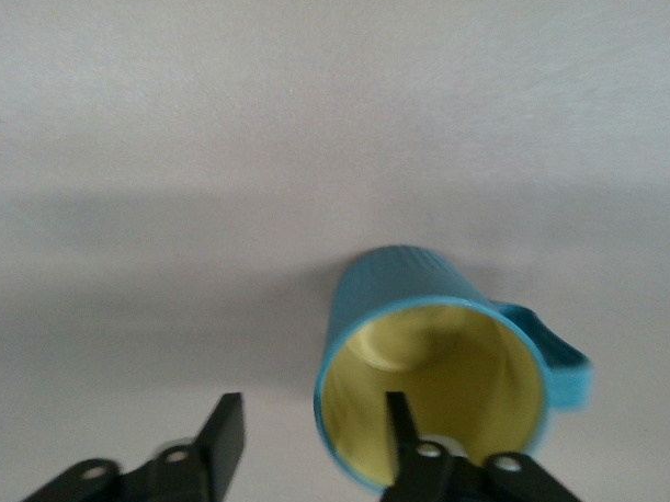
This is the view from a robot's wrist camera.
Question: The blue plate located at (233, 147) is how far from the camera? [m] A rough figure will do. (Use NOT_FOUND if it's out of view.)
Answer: NOT_FOUND

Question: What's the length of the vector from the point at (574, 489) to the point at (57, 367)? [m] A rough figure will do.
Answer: 0.35 meters

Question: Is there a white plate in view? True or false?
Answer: False

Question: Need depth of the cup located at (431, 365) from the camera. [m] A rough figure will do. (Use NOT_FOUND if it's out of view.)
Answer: 0.25 meters

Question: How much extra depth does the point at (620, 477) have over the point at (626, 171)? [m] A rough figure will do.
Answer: 0.04 meters

